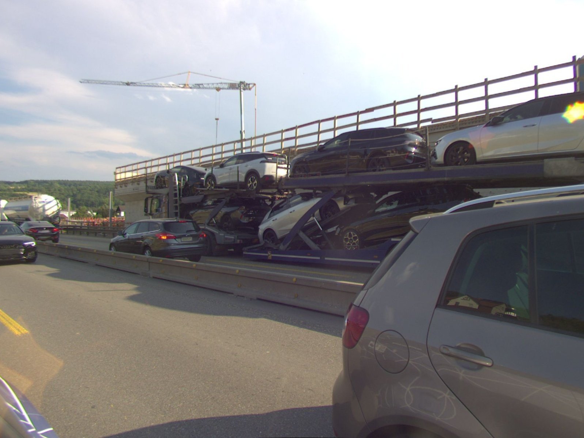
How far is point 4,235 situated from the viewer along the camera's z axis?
43.3 feet

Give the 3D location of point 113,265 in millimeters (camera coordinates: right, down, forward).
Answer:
(-5310, 1365, 11072)

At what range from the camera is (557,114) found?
691cm

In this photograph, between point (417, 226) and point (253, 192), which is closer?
point (417, 226)

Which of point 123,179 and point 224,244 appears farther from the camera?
point 123,179

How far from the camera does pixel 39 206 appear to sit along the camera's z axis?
3375 cm

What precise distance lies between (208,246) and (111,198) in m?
36.5

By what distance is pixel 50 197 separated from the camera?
3467cm

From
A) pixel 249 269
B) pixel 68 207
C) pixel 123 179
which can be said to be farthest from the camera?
pixel 68 207

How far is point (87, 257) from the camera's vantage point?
1286 centimetres

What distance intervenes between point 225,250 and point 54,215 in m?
28.4

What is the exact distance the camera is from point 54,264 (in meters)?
12.8

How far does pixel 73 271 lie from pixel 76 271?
0.36 feet

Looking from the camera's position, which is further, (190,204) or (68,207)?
(68,207)

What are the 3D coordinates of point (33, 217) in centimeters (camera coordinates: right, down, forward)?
(-2350, -11, 3397)

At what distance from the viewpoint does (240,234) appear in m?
13.3

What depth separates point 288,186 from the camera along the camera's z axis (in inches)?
544

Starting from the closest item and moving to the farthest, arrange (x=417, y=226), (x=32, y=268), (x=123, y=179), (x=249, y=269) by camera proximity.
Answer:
(x=417, y=226) < (x=249, y=269) < (x=32, y=268) < (x=123, y=179)

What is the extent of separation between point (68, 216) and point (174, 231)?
50898 mm

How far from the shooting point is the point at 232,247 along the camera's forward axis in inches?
561

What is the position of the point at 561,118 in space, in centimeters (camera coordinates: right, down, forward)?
(520, -189, 683)

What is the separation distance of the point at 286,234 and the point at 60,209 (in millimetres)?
31704

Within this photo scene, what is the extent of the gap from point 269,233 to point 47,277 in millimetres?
7335
